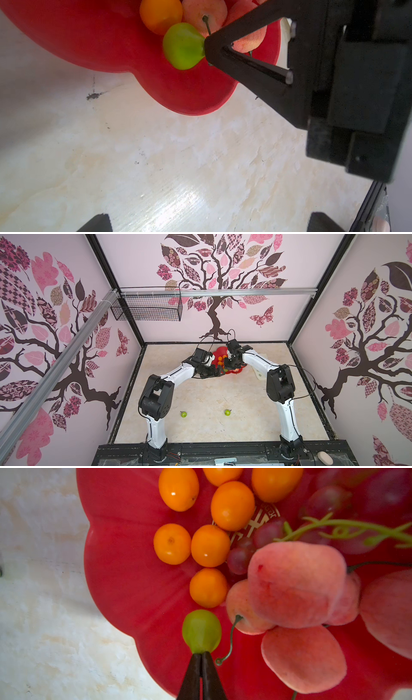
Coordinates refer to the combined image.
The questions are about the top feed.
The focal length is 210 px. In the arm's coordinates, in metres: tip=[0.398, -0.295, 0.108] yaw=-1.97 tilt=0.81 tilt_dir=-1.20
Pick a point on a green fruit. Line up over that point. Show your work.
Green fruit: pixel (182, 45)
Spot straight below the gripper: (134, 181)
Offset right in the image ~ 0.010 m
Offset up in the image ~ 0.091 m
Image right, in the arm's axes = (cos(yaw), sin(yaw)) = (cos(-1.97), sin(-1.97)) = (-0.389, -0.921)
Image up, in the arm's axes = (-sin(yaw), cos(yaw)) = (0.921, -0.389)
Move = offset right * image right + offset up * image up = 0.010 * (-0.389, -0.921) + 0.091 * (0.921, -0.389) = (0.080, -0.045) m
New position = tip + move = (0.398, -0.295) + (0.080, -0.045) = (0.478, -0.340) m
Length of the move = sqrt(0.080**2 + (-0.045)**2) = 0.092 m
Already lined up (within 0.02 m)? 0.092 >= 0.02, so no
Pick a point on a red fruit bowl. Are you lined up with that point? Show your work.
Red fruit bowl: pixel (41, 0)
Spot straight below the gripper: (134, 181)
Offset right in the image ~ -0.063 m
Offset up in the image ~ 0.100 m
Image right, in the arm's axes = (cos(yaw), sin(yaw)) = (cos(-1.97), sin(-1.97)) = (-0.389, -0.921)
Image up, in the arm's axes = (-sin(yaw), cos(yaw)) = (0.921, -0.389)
Move = offset right * image right + offset up * image up = -0.063 * (-0.389, -0.921) + 0.100 * (0.921, -0.389) = (0.117, 0.019) m
New position = tip + move = (0.398, -0.295) + (0.117, 0.019) = (0.515, -0.276) m
Length of the move = sqrt(0.117**2 + 0.019**2) = 0.119 m
Lined up (within 0.02 m)? 0.119 >= 0.02, so no
